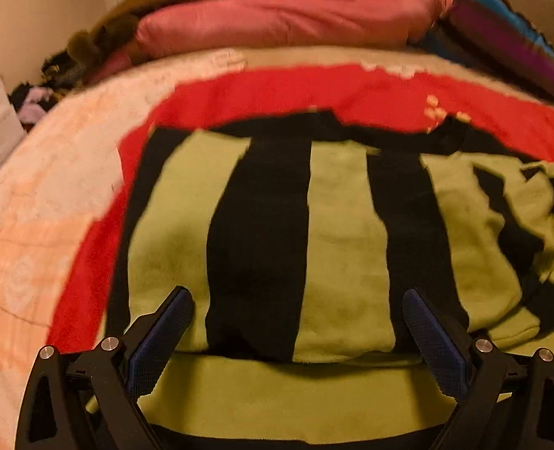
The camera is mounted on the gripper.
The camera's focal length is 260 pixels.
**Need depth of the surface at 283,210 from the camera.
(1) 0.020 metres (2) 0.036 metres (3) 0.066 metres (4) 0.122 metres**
4

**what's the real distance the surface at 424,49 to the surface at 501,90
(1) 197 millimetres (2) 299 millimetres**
2

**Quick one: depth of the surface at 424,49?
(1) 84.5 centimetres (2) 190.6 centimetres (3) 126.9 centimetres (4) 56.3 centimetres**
4

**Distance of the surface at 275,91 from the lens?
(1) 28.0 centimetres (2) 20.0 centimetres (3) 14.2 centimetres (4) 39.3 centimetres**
1

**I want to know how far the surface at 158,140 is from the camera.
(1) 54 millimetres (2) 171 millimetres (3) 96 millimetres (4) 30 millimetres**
2

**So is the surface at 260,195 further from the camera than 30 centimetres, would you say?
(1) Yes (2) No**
2

